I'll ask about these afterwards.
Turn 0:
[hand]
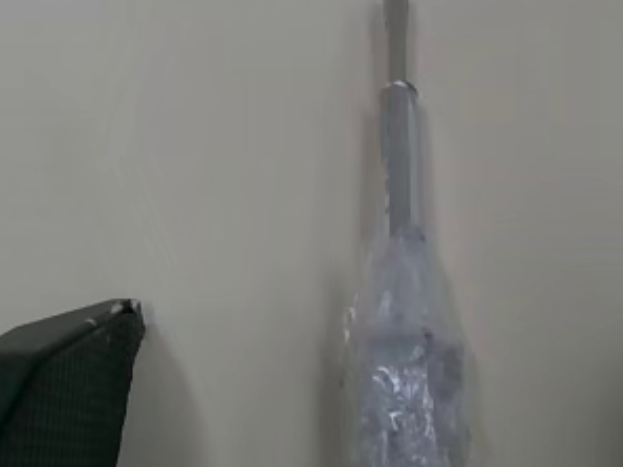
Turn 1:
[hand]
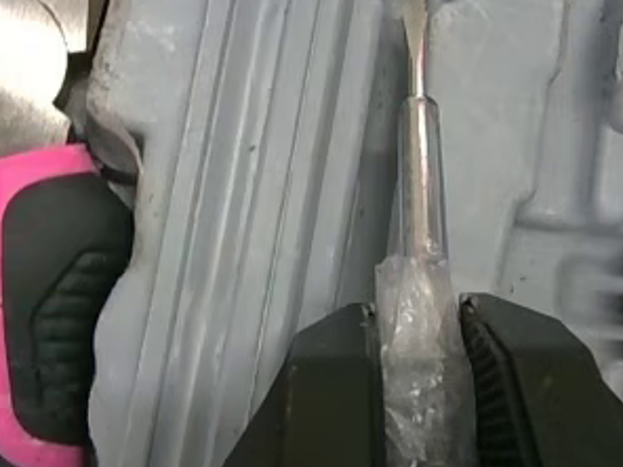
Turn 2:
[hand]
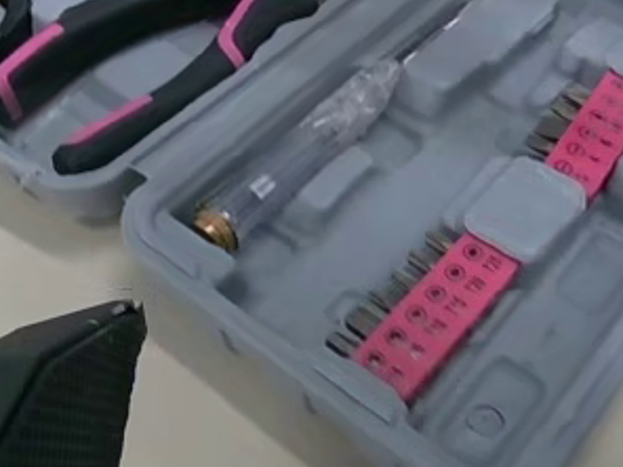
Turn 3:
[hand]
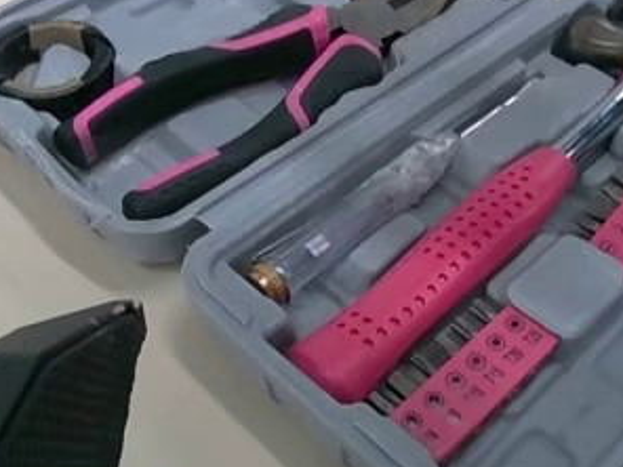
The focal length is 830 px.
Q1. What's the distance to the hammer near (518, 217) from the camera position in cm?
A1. 22.3 centimeters

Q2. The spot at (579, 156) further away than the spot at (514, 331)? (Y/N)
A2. Y

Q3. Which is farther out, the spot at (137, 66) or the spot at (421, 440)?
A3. The spot at (137, 66)

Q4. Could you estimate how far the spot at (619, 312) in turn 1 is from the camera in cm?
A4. 12.9 centimeters

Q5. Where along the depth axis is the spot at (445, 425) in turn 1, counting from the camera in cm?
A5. 9.1 centimeters

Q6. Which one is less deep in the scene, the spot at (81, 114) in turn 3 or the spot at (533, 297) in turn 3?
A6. The spot at (533, 297) in turn 3

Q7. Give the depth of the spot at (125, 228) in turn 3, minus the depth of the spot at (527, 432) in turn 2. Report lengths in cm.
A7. 4.7 centimeters

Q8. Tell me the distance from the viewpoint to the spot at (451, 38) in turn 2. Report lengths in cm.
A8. 25.0 centimeters

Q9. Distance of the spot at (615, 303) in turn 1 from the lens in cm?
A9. 12.9 centimeters

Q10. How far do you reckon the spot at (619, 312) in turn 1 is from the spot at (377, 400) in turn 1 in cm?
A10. 6.8 centimeters

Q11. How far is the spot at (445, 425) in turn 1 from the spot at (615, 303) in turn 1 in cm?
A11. 5.1 centimeters

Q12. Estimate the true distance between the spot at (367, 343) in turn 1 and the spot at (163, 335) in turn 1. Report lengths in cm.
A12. 3.7 centimeters

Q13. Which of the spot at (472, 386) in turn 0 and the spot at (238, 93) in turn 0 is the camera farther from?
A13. The spot at (238, 93) in turn 0

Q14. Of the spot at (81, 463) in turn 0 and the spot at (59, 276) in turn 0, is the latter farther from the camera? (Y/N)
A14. Y

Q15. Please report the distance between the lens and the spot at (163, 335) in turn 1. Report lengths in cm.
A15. 11.4 centimeters

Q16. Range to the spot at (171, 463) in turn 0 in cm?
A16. 9.9 centimeters

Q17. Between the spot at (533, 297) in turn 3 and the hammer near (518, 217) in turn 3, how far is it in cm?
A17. 2.6 centimeters

